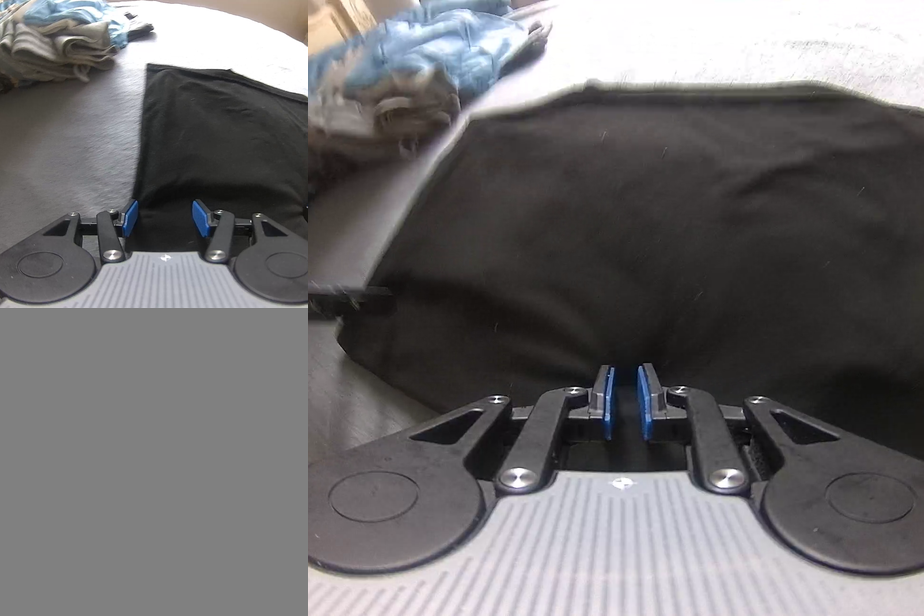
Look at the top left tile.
**Which is farther out, the surface at (158,293) or the black garment @ (234,133)?**
Given the surface at (158,293) and the black garment @ (234,133), the farther one from the lens is the black garment @ (234,133).

**Distance between the surface at (85,99) and the bed @ (44,147) please**
Taking depth into account, the surface at (85,99) and the bed @ (44,147) are 92 mm apart.

**distance from camera to the surface at (188,122)?**
The z-distance from the camera to the surface at (188,122) is 207 mm.

**Tell which is farther away: the bed @ (44,147) or the surface at (59,90).**
In this photo, of the bed @ (44,147) and the surface at (59,90), the more distant one is the surface at (59,90).

